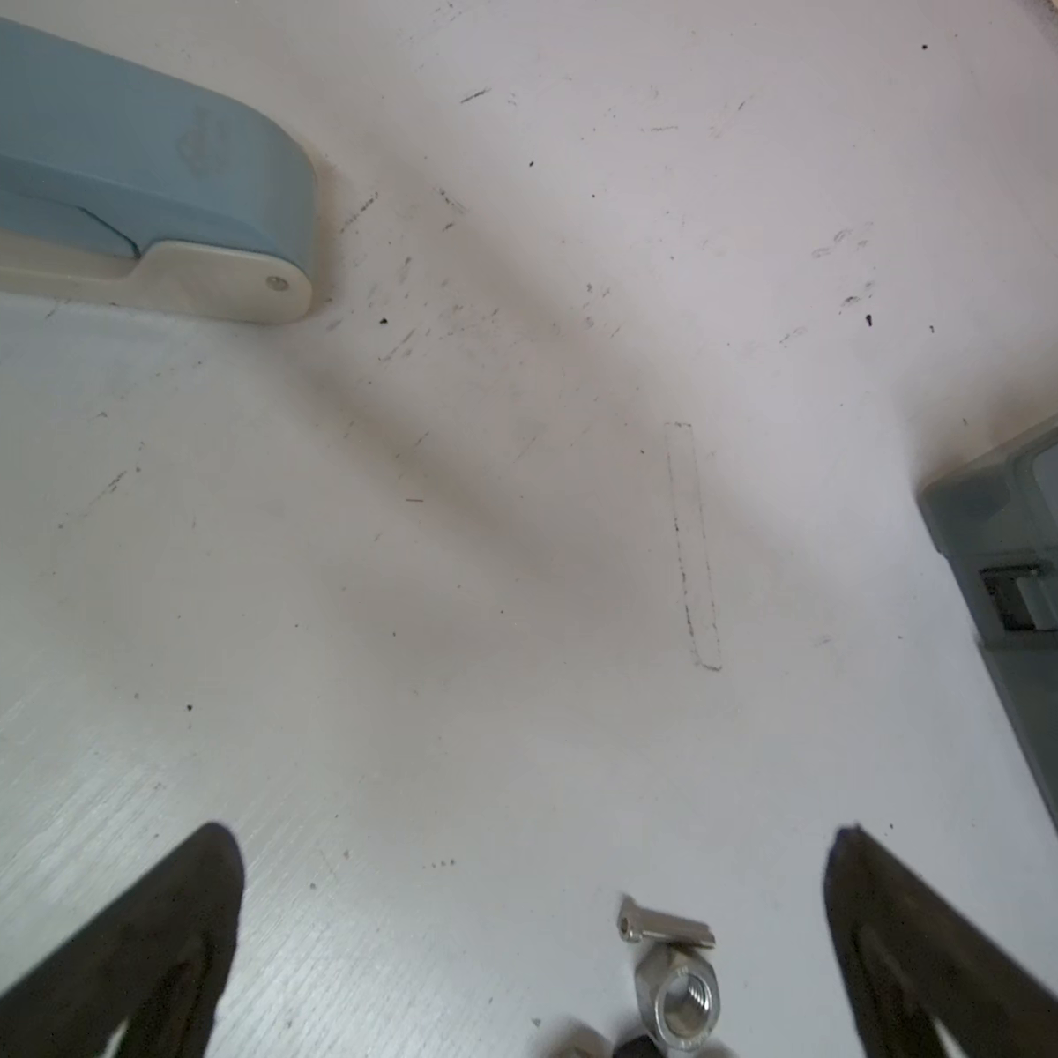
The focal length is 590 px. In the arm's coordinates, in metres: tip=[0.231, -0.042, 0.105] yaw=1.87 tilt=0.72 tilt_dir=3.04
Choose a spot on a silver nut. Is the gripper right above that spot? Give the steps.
Silver nut: pixel (674, 975)
Where the gripper would land: (428, 761)
Gap right in the picture ≈ 0.077 m
Gap up in the picture ≈ -0.062 m
Picture right, in the arm's axes = (cos(yaw), sin(yaw)) = (cos(1.87), sin(1.87)) = (-0.295, 0.956)
Picture up, in the arm's axes = (-sin(yaw), cos(yaw)) = (-0.956, -0.295)
Move = gap right · picture right + gap up · picture up = 0.077 · (-0.295, 0.956) + (-0.062) · (-0.956, -0.295) = (0.037, 0.092) m
Target = tip + move = (0.231, -0.042) + (0.037, 0.092) = (0.268, 0.050) m
Distance to move = √(0.037² + 0.092²) = 0.099 m
Lined up (within 0.02 m)? 0.099 ≥ 0.02, so no
